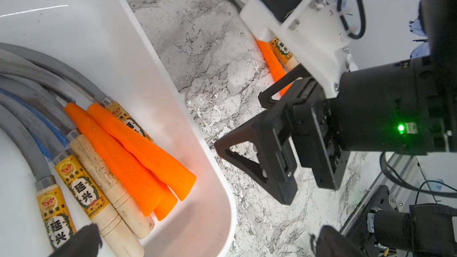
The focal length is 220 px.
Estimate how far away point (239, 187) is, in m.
0.344
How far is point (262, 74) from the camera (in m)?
0.425
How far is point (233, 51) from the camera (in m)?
0.404
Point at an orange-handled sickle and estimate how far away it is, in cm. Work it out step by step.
Position in the image: (142, 186)
Opposite edges: (84, 110), (157, 206)
Size in pixels = sqrt((157 - 84)**2 + (206 - 110)**2) = 121 px
Physical size ~ 12.9 cm
Depth = focal length * physical size / size in pixels = 220 * 12.9 / 121 = 23.5 cm
